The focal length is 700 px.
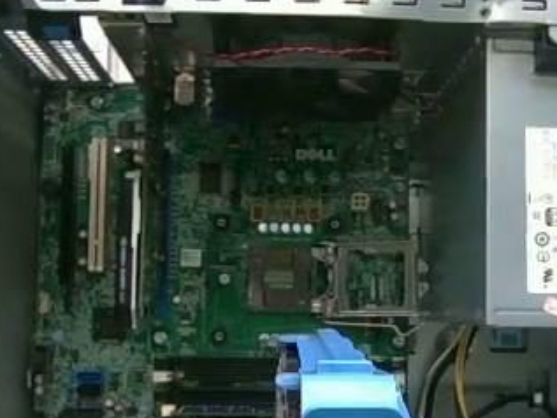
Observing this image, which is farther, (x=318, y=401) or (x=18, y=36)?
(x=18, y=36)

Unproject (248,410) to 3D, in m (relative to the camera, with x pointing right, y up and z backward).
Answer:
(-0.019, -0.126, -0.429)

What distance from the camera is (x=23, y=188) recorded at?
1.407 ft

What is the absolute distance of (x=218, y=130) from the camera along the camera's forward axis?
47.1 cm

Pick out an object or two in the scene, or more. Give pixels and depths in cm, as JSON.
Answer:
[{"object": "motherboard", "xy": [246, 245], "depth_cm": 46.1}]

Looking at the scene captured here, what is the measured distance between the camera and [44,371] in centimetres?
44.1

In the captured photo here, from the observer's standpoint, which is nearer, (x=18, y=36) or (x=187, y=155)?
(x=18, y=36)

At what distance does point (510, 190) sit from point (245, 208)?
191 mm

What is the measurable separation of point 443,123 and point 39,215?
26.4cm

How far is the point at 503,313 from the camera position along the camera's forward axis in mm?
317

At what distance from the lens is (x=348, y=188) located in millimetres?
467

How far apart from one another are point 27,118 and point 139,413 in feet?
0.65

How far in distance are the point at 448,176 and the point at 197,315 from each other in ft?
0.60

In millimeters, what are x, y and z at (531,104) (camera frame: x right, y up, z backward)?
(119, 49, -331)

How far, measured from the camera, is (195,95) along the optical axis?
0.46 metres

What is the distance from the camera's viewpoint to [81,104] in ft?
1.55

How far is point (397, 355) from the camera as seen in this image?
45.1cm

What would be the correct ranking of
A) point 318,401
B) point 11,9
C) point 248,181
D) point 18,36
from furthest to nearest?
1. point 248,181
2. point 18,36
3. point 11,9
4. point 318,401
